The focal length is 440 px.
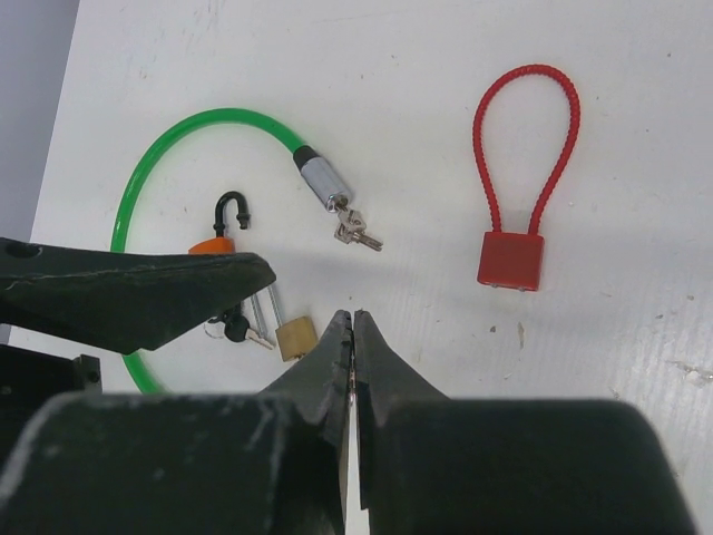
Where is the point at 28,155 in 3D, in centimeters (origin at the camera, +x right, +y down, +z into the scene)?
(-46.3, -16.1, 60.2)

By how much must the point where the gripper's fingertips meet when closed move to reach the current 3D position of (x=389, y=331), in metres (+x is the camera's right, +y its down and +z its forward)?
(0.023, 0.024, 0.149)

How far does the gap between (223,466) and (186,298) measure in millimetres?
143

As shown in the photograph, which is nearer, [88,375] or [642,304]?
[88,375]

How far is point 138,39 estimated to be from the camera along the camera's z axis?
48.3 cm

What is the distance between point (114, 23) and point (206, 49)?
185 mm

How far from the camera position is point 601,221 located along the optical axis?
0.24 meters

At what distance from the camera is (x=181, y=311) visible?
0.17 meters

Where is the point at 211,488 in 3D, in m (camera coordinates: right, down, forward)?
(-0.010, 0.015, 0.030)

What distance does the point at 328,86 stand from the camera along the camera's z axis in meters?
0.34

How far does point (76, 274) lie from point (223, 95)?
1.034 ft

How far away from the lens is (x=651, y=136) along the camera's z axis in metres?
0.23

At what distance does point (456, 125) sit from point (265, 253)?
0.18 m

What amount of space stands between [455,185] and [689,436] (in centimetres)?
18.6

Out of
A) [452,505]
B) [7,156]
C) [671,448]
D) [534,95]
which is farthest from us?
[7,156]

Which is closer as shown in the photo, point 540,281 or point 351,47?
point 540,281

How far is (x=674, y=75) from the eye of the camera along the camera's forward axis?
0.761 ft

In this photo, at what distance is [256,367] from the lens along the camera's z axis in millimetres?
352

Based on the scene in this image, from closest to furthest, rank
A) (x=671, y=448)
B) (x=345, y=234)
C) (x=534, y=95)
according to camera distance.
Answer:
1. (x=671, y=448)
2. (x=534, y=95)
3. (x=345, y=234)

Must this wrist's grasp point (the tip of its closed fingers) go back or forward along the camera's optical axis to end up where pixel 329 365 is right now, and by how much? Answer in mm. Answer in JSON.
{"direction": "back", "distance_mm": 54}

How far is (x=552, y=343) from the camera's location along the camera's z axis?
0.25 m

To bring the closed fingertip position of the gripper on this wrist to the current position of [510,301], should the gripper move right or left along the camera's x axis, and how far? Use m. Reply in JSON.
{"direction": "right", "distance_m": 0.094}

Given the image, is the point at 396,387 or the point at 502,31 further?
the point at 502,31

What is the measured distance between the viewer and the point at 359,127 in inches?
12.87

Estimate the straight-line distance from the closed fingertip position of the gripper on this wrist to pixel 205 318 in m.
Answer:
0.07

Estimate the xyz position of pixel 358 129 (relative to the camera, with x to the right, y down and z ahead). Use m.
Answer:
(0.000, -0.106, 0.327)

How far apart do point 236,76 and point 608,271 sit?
0.35 metres
